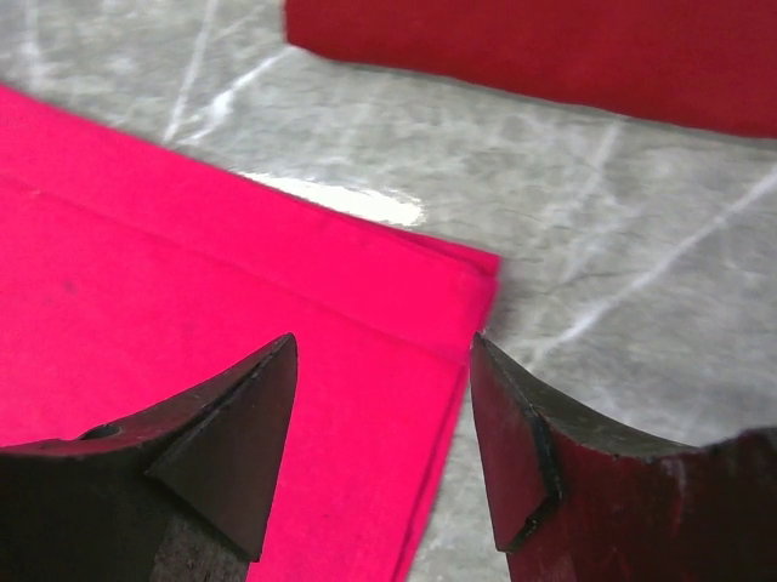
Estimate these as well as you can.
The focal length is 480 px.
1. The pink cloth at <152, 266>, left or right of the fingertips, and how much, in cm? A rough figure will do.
left: 14 centimetres
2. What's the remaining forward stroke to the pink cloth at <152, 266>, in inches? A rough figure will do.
4 inches
